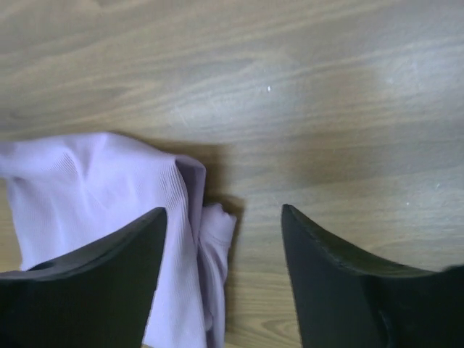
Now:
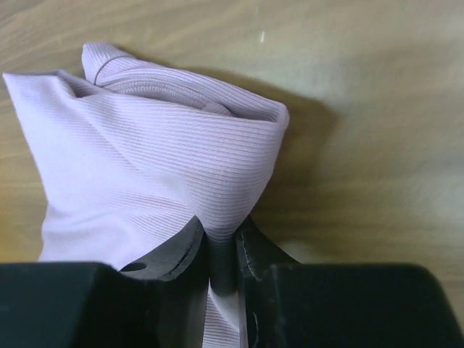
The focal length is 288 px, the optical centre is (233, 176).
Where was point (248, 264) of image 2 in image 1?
on the gripper
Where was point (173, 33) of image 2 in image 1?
[208, 79]
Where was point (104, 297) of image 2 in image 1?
on the gripper
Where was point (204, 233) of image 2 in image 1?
on the gripper
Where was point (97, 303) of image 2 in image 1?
on the gripper
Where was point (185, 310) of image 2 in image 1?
on the gripper
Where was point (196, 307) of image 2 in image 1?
on the gripper
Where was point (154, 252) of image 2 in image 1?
on the gripper
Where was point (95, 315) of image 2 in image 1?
on the gripper
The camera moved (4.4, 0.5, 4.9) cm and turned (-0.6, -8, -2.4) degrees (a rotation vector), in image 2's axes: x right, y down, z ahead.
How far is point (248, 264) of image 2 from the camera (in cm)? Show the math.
In image 1: it moves with the camera, so can't triangulate
Depth by eye ≈ 7.6 cm
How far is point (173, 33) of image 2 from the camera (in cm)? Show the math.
In image 1: (208, 79)
Lens distortion: small
Corrected for the turn = (208, 79) rotated by (0.6, 8, 2.4) degrees = (252, 76)
Disparity in x = 252 − 173 = 79 px
Pixels from centre = 252 − 233 = 19 px
Depth = (focal length × move right − pixels from centre × move ahead) / disparity = (288 × 4.4 − 19 × 4.9) / 79 = (1267.2 − 93.1) / 79 = 1174.1 / 79 = 14.9 cm
